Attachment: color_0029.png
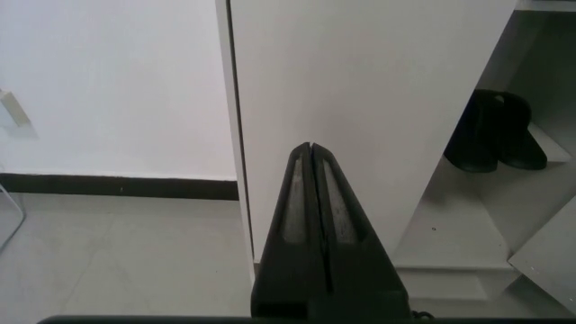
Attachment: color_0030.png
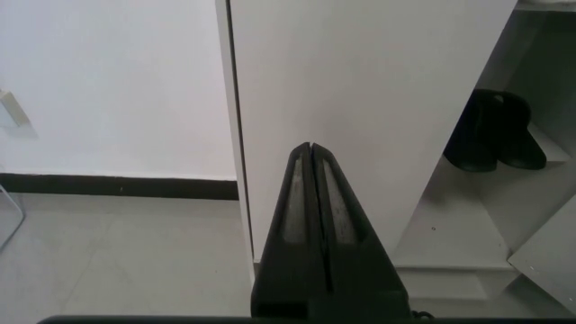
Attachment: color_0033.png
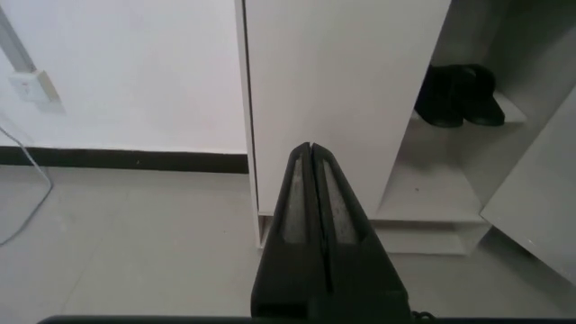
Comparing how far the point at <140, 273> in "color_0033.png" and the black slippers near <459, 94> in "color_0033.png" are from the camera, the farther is the point at <140, 273> in "color_0033.png".
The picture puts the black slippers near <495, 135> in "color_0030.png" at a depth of 510 mm.
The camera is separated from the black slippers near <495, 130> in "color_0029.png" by 518 mm.
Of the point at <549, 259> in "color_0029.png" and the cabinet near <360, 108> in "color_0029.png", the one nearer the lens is the cabinet near <360, 108> in "color_0029.png".
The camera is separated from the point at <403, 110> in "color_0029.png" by 348 mm.
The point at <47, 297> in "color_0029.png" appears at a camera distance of 697 mm.
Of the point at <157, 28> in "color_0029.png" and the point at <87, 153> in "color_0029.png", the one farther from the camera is the point at <87, 153> in "color_0029.png".
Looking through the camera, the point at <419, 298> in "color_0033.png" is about 721 mm away.
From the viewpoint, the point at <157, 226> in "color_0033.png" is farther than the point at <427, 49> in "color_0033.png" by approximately 429 mm.
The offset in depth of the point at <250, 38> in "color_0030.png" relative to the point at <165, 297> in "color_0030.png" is -405 mm.
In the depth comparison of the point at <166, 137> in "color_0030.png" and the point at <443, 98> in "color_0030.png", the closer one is the point at <443, 98> in "color_0030.png".
